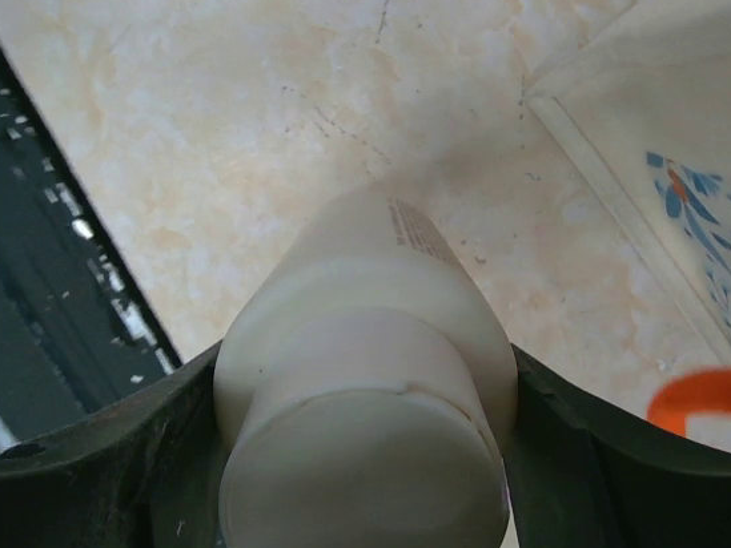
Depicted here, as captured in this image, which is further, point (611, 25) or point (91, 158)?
point (91, 158)

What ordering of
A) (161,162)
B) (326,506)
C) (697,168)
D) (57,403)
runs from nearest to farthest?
(326,506) → (697,168) → (161,162) → (57,403)

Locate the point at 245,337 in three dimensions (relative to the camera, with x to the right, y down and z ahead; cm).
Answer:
(-2.6, 1.4, 11.3)

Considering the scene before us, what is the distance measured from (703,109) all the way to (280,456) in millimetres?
177

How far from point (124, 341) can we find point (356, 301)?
9.89 inches

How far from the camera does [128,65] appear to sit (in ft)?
0.900

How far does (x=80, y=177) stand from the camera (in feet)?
0.960

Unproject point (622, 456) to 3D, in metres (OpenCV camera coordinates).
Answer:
(0.035, 0.025, 0.069)

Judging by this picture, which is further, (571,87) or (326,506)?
(571,87)

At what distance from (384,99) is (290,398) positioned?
218 millimetres

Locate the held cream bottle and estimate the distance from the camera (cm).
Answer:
(361, 350), 9.4 cm

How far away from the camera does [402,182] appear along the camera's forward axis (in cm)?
28.2

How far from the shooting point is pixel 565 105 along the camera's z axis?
0.266 meters

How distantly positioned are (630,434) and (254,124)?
24.6 centimetres

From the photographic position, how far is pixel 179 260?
0.991ft

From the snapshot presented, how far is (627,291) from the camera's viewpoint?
0.957 feet

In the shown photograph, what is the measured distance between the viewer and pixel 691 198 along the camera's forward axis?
0.222 m

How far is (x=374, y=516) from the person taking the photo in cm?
8.9
